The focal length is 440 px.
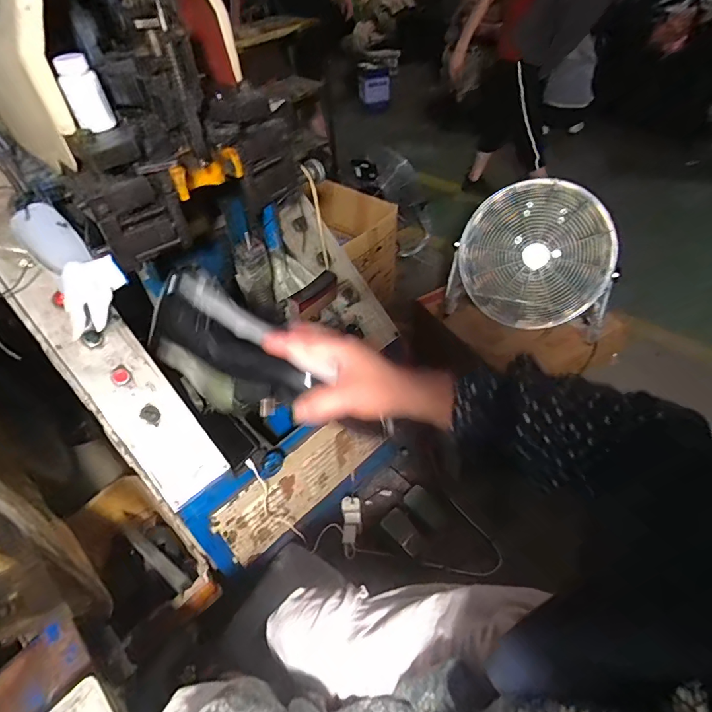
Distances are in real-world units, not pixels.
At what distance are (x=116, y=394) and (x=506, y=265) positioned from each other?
4.357 ft

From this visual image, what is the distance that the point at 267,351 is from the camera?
428 mm

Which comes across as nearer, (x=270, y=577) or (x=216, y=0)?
(x=216, y=0)

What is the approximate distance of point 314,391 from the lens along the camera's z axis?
0.42 m

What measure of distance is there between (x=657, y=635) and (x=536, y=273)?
4.421 feet

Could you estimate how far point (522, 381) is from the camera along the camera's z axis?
419mm

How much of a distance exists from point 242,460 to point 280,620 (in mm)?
333

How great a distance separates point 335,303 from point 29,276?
1.964 ft

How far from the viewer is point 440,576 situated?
1326mm

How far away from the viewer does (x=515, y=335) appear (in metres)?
1.78

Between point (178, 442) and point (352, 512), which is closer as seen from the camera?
point (178, 442)

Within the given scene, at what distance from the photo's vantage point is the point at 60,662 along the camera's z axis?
0.63 metres

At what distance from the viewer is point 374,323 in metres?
1.13

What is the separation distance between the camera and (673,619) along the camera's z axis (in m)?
0.36

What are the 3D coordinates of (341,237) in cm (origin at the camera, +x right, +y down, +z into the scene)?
(-5.2, -43.5, 161.4)

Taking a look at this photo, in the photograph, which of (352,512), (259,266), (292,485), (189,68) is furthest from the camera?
(352,512)

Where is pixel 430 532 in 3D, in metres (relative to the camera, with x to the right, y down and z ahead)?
(0.232, 0.546, 1.365)

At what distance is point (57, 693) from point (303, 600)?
352mm

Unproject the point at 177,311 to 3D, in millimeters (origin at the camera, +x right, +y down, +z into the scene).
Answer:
(-183, -46, 451)

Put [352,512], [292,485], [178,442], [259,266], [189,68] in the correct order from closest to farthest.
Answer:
[189,68]
[259,266]
[178,442]
[292,485]
[352,512]

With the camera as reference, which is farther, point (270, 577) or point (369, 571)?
point (369, 571)

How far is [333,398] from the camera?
0.41 m

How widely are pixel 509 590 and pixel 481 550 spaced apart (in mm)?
901
